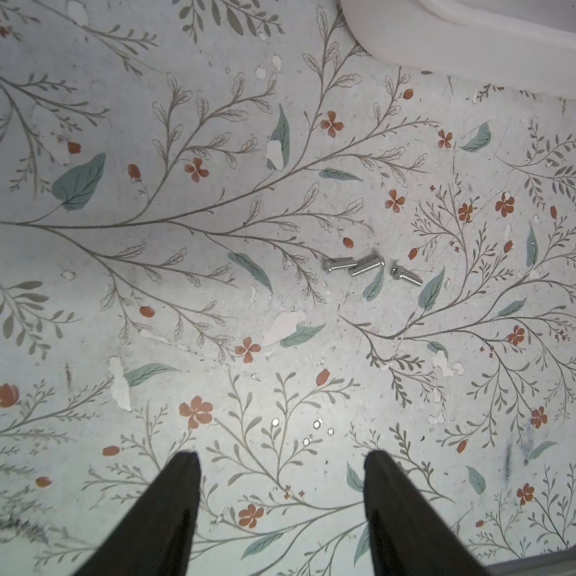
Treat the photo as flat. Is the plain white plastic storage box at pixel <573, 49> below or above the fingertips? Above.
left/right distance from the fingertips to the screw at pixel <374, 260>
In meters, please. Right by 0.056 meters.
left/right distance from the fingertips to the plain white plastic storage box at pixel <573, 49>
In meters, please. Right by 0.140 meters.
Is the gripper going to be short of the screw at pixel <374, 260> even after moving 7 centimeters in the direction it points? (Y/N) Y.
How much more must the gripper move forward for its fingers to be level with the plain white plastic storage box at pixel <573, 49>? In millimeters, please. Around 127 millimeters.
